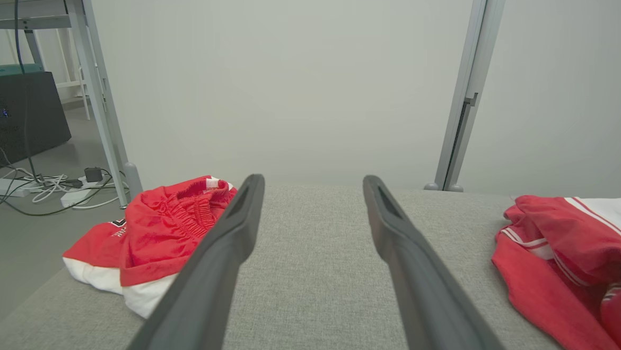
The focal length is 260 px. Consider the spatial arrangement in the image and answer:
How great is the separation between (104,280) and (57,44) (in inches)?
133.03

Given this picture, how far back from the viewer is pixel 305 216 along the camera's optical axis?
37.4 cm

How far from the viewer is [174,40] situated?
672mm

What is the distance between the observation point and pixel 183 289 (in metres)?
0.06

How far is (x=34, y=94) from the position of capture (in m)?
1.43

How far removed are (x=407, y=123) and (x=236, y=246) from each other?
68.8 cm

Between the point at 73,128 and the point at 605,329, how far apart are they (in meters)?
2.79

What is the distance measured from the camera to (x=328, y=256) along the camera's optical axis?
29.8 centimetres

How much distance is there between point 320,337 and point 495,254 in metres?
0.20

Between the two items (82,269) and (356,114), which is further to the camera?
(356,114)

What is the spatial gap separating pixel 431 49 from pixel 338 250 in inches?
21.91

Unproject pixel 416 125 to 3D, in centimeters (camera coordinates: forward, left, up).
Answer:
(68.2, -28.6, 13.4)

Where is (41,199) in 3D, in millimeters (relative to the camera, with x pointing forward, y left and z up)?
(1096, 1139, -106)

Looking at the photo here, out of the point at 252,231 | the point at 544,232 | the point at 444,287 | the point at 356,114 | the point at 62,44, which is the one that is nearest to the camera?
the point at 444,287

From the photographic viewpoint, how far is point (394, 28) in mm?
594

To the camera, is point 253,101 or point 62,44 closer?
point 253,101

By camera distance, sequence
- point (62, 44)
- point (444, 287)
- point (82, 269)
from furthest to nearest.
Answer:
point (62, 44) → point (82, 269) → point (444, 287)

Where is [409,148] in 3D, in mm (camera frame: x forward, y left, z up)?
(713, -278, 72)

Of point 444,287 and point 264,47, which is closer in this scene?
point 444,287

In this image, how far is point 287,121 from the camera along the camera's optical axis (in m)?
0.73

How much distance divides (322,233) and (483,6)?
0.64 metres

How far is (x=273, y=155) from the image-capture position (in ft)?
2.54

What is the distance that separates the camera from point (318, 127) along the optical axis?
2.368ft
